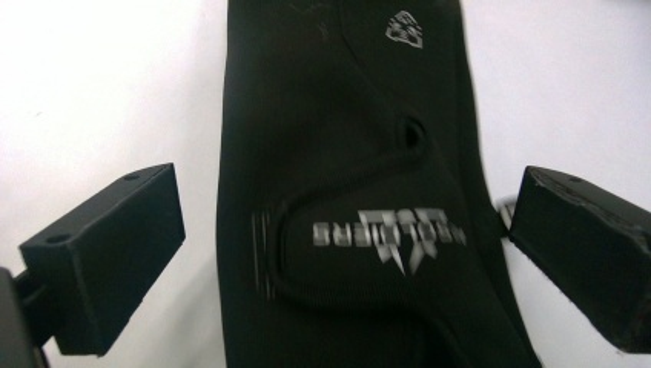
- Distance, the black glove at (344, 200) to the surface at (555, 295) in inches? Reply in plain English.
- Somewhere around 3.8 inches.
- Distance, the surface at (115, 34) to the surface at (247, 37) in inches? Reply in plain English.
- Somewhere around 3.7 inches.
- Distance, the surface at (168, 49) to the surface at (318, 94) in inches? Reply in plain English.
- Somewhere around 4.0 inches.
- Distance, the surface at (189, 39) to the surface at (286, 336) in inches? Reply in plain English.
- Somewhere around 5.7 inches.
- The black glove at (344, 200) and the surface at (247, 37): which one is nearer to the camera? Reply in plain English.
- That's the black glove at (344, 200).
